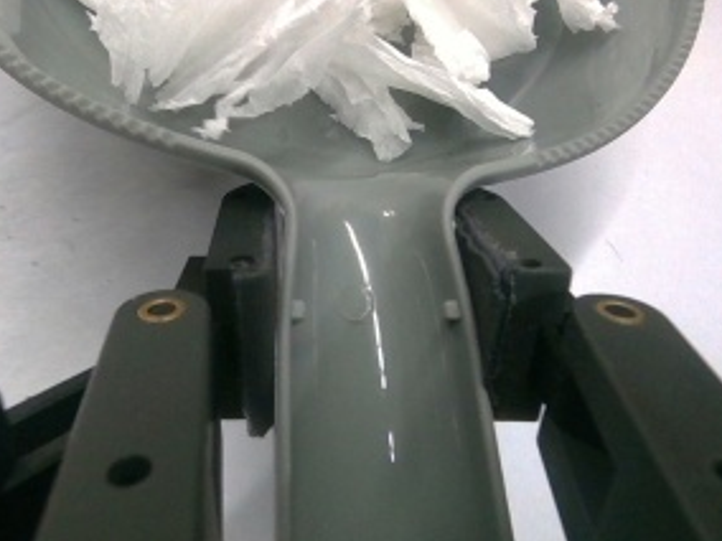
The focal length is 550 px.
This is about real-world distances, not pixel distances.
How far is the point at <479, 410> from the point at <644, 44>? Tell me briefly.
Roughly 98 mm.
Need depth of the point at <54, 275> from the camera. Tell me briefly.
It's 131 mm away.
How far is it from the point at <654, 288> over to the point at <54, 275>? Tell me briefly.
Roughly 166 mm.
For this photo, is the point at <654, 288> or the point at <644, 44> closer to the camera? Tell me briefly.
The point at <644, 44>.
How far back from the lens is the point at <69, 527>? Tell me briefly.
46 mm.
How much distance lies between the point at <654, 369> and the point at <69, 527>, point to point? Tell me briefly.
Straight line: 67 mm.
